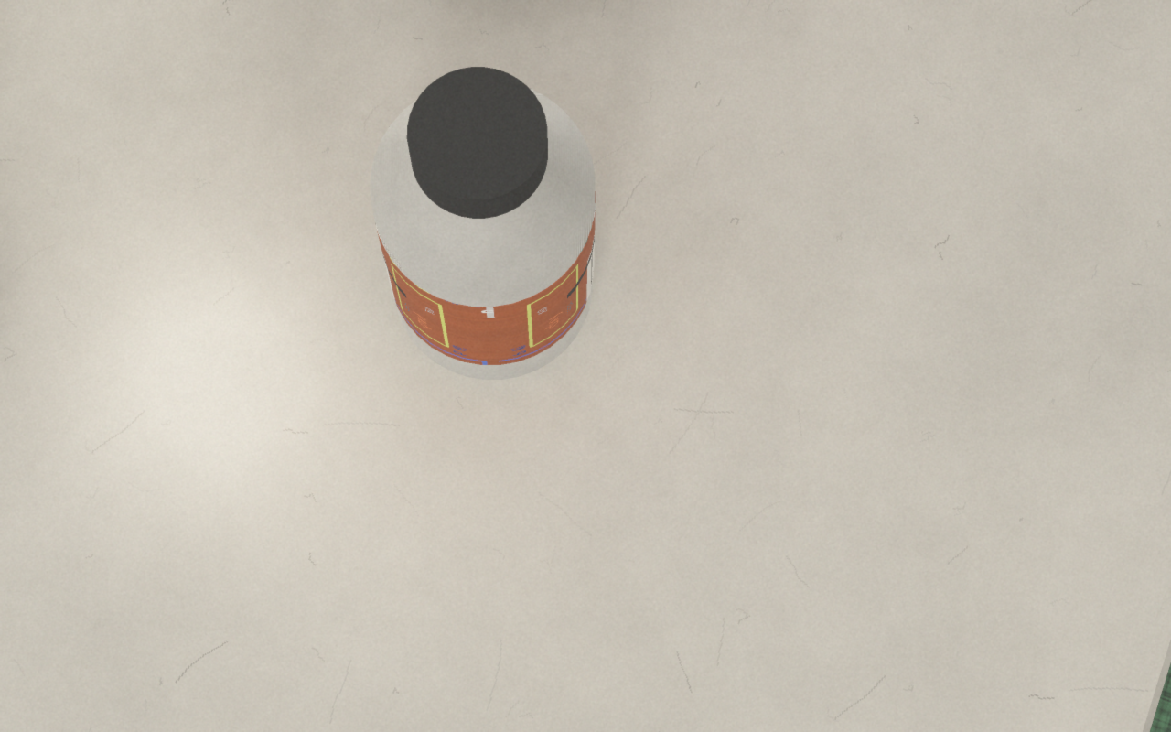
The offset in depth of the spot at pixel (47, 126) relative to the spot at pixel (447, 293) is 8.8 cm.
The photo places the spot at pixel (459, 423) at a depth of 65.5 cm.
In this image, the depth of the spot at pixel (472, 133) is roughly 55.5 cm.
The spot at pixel (440, 138) has a depth from the camera of 55.4 cm.
Along the camera's viewing axis, the spot at pixel (345, 421) is 65.5 cm out.
The distance separating the spot at pixel (345, 421) and the spot at pixel (482, 349) is roughly 4.7 cm.
